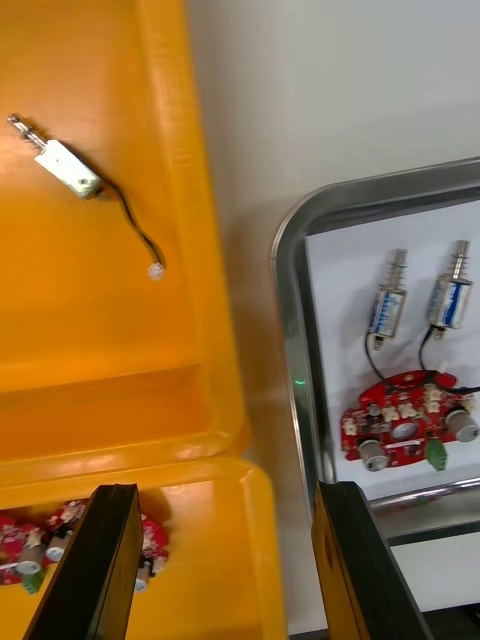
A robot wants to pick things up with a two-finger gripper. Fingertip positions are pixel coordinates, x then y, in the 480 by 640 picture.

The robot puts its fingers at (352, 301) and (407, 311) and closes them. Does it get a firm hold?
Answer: Yes

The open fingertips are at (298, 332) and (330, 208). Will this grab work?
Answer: No

